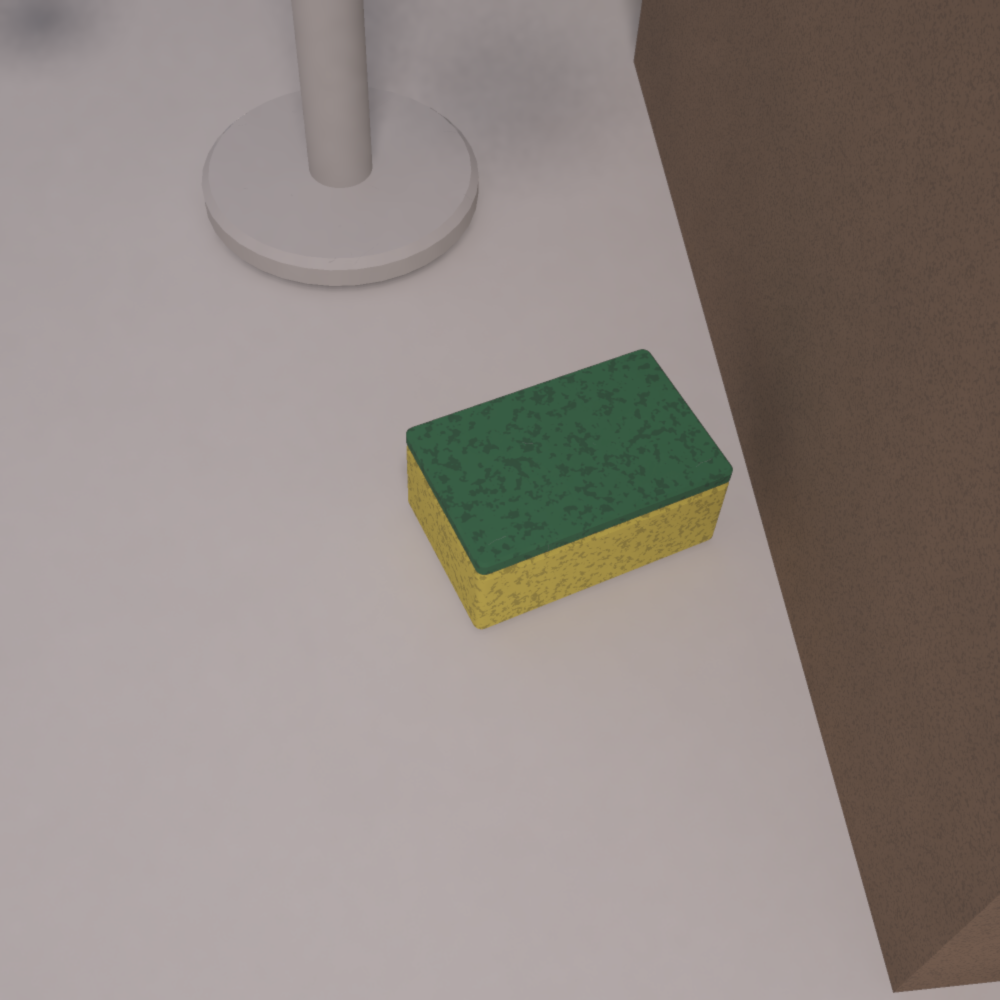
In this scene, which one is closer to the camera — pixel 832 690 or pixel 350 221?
pixel 832 690

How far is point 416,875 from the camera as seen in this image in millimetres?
346

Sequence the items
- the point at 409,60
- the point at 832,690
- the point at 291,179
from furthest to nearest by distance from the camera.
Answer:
the point at 409,60 > the point at 291,179 > the point at 832,690

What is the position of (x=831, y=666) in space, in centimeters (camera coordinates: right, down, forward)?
(9.5, 4.8, 36.2)

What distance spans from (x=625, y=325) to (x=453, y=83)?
0.511 feet

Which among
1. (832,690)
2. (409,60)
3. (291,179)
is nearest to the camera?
(832,690)

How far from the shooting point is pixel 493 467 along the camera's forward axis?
14.98 inches

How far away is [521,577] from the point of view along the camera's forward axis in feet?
1.229

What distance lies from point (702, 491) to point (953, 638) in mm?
114

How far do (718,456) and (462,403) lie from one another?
10.1cm

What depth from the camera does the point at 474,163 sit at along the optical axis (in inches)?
19.70

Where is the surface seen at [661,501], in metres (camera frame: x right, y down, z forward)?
(0.048, 0.000, 0.377)

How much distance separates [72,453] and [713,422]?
0.719 feet

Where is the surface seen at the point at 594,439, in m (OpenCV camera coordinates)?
(0.029, -0.019, 0.388)

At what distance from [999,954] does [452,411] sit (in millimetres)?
238

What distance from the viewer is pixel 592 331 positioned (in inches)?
18.37

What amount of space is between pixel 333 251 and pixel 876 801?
0.882 feet

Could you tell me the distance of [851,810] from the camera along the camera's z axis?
13.94 inches

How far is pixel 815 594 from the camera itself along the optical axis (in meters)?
0.372

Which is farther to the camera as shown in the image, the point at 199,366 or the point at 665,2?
the point at 665,2

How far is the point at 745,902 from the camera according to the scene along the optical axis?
34.5cm

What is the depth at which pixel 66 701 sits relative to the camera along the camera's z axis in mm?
372

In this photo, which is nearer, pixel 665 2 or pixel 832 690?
pixel 832 690
